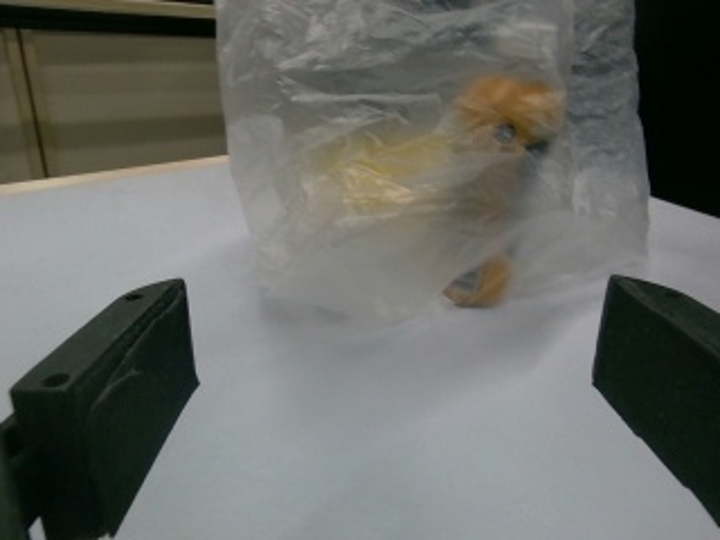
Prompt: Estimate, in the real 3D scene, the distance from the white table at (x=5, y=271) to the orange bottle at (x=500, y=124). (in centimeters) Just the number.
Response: 30.4

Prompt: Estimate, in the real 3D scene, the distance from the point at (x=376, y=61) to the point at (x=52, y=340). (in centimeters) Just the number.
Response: 21.4

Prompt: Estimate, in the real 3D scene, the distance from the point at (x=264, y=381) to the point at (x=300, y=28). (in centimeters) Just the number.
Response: 17.2

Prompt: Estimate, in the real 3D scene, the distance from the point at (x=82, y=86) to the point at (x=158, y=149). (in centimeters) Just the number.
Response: 29.1

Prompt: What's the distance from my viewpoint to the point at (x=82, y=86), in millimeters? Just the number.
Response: 1317

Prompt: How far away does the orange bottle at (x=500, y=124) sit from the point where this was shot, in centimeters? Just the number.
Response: 26.5

